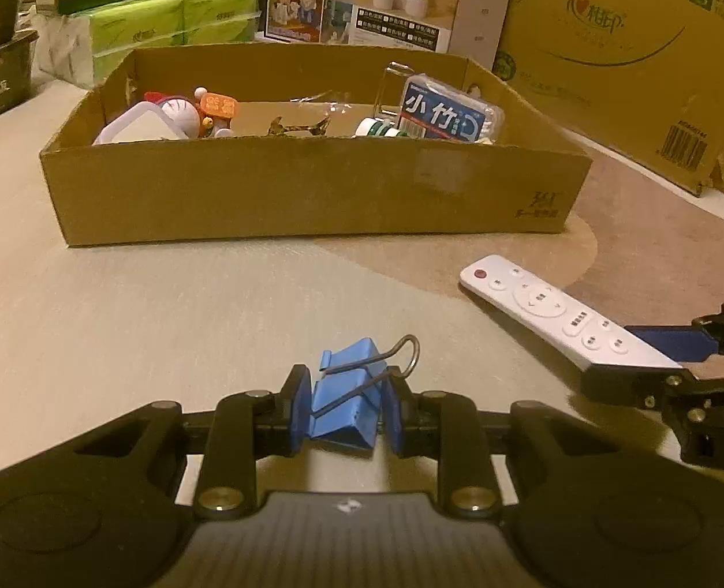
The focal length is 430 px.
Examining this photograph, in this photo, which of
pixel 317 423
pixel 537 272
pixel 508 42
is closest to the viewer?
pixel 317 423

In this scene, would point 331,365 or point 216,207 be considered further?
point 216,207

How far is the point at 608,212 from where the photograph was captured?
33.4 cm

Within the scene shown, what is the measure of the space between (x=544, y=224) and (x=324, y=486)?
23.0 centimetres

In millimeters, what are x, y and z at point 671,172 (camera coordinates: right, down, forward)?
(389, -145, 420)

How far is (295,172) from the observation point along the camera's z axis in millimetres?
214

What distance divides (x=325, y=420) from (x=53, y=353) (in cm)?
13.6

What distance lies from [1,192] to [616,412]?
0.440 meters

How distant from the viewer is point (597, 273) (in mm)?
270

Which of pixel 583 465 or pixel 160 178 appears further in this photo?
pixel 160 178

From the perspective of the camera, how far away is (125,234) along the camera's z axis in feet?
0.712

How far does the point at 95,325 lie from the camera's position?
0.598 feet

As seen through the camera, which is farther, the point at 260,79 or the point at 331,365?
the point at 260,79

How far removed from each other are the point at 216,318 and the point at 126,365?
0.164 feet

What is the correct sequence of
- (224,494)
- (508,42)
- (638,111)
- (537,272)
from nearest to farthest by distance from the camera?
1. (224,494)
2. (537,272)
3. (638,111)
4. (508,42)

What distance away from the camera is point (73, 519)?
47 millimetres

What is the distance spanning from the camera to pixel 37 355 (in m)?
0.163

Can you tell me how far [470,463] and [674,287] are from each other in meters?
0.303

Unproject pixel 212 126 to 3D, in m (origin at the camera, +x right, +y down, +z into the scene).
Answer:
(-0.111, -0.124, 0.288)

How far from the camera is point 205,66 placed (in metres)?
0.339

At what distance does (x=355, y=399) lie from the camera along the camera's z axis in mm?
150

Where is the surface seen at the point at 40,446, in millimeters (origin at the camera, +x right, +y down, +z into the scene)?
(-133, 66, 135)

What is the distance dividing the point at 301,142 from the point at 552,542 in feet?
0.642
